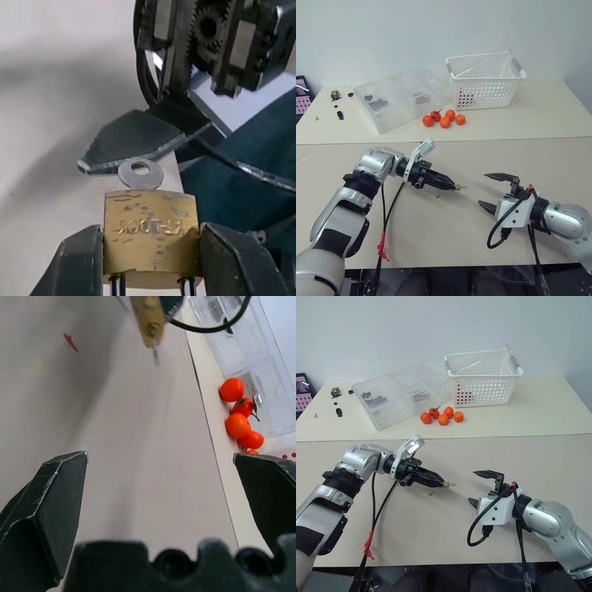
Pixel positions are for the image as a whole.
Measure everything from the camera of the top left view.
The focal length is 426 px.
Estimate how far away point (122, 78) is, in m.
0.308
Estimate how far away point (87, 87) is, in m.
0.269
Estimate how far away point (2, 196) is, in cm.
17.4
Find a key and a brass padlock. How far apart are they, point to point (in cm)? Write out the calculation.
Key: at (141, 173), depth: about 12.3 cm
Brass padlock: at (150, 242), depth: about 10.0 cm
Offset in the image plane: about 1.9 cm
Depth offset = 12.3 - 10.0 = 2.3 cm
Total distance = sqrt(offset in the image plane^2 + depth offset^2) = sqrt(1.9^2 + 2.3^2) = 3.0 cm
